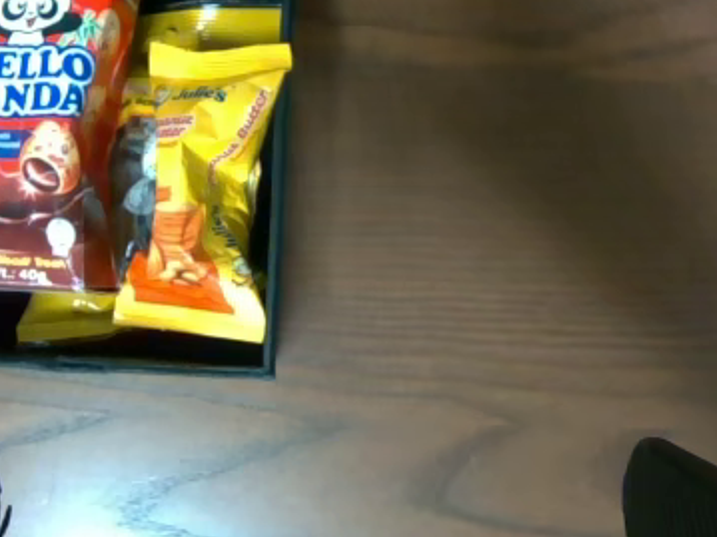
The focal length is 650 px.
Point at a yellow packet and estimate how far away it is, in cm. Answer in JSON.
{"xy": [190, 294], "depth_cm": 24.1}
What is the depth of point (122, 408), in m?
0.313
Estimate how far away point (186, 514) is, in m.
0.309
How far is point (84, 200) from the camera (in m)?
0.236
